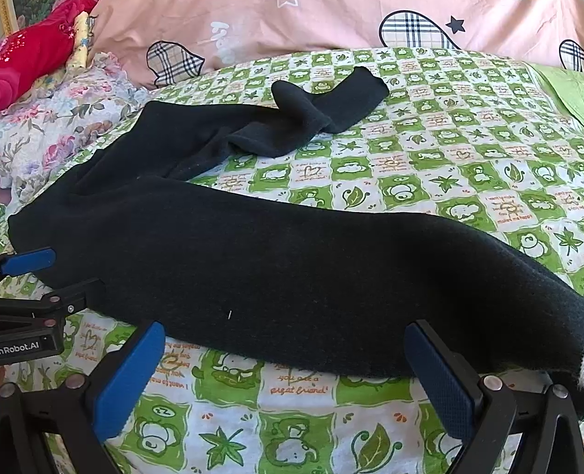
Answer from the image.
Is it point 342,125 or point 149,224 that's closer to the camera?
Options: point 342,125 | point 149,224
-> point 149,224
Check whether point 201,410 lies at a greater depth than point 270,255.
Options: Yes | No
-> No
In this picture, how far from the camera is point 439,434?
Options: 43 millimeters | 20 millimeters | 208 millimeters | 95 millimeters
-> 95 millimeters
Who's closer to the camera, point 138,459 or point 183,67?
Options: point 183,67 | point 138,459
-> point 138,459
